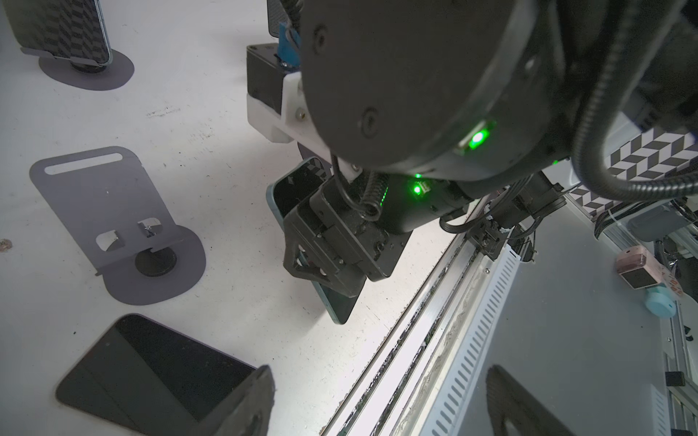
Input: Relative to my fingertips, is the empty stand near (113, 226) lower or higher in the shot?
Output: Higher
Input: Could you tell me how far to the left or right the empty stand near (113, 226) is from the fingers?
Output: Left by 22 cm
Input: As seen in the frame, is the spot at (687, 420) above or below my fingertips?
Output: Below
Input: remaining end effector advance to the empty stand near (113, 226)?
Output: 13 cm
